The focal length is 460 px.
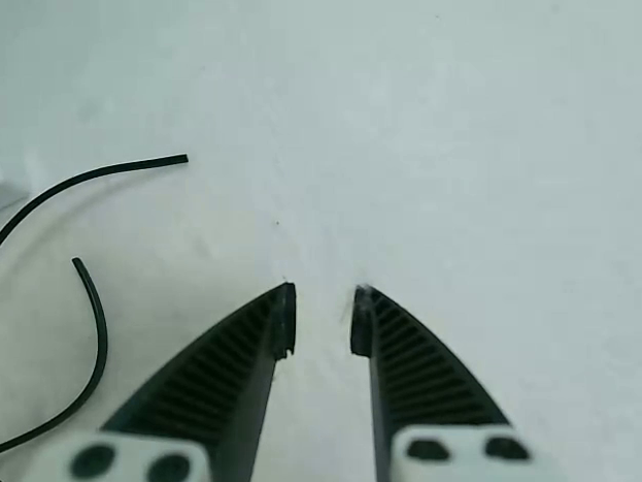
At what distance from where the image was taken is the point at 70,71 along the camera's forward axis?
25.2 centimetres

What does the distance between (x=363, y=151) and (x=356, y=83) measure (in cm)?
3.6

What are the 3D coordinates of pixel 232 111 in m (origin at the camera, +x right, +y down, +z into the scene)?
(-0.044, -0.065, 0.235)

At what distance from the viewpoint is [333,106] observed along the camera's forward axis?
229mm

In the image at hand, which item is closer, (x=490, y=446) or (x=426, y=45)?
(x=490, y=446)

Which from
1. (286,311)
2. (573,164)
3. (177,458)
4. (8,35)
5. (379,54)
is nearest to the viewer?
(177,458)

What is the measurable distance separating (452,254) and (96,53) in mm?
213

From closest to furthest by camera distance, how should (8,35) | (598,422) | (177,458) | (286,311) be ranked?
(177,458), (286,311), (598,422), (8,35)

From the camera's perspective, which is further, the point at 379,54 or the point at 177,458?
the point at 379,54

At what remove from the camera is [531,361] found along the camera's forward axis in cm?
19.2

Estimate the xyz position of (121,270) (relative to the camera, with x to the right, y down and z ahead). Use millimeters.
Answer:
(-95, 14, 223)

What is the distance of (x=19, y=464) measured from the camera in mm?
208

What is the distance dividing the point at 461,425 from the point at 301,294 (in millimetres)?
132

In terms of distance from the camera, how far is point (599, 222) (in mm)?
202

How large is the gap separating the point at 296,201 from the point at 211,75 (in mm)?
82

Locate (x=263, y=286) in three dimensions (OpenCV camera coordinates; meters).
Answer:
(-0.026, 0.021, 0.213)

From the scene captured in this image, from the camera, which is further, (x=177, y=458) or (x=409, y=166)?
(x=409, y=166)

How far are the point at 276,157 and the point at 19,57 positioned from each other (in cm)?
15.9

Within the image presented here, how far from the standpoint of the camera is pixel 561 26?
22.4 centimetres

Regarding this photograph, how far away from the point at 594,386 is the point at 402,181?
11.7 cm

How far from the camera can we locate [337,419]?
197mm

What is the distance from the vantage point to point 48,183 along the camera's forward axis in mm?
238

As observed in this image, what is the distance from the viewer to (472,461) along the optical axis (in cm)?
7.3
